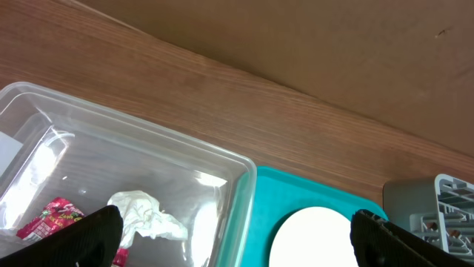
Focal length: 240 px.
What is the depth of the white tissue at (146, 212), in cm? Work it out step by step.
Physical size ≈ 5.8 cm
Edges: (144, 192), (150, 236)
Apparent size = √((150 − 144)² + (236 − 192)²) = 44 px
Depth = focal length × physical size / apparent size = 240 × 5.8 / 44 = 31.6 cm
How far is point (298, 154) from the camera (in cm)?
47.1
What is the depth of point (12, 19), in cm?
41.8
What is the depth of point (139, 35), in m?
0.473
